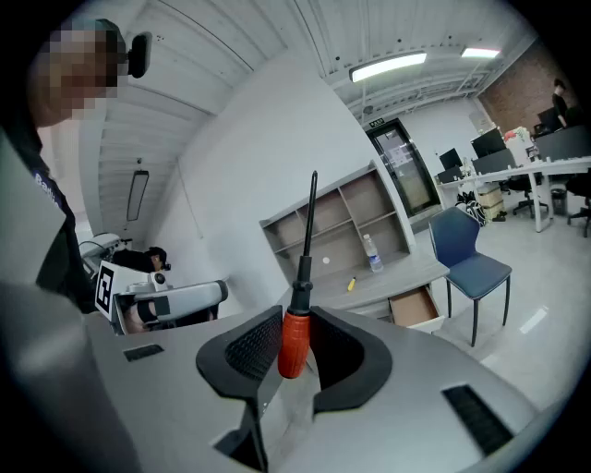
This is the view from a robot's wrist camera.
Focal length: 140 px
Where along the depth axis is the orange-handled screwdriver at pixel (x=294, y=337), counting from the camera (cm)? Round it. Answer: about 10 cm
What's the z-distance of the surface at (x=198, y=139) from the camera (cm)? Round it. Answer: about 127 cm
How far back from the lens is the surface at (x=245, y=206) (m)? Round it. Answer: about 1.18 m
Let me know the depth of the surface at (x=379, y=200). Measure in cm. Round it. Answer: about 81 cm
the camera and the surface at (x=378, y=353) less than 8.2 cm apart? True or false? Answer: true
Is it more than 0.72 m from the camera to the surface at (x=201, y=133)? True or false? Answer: true
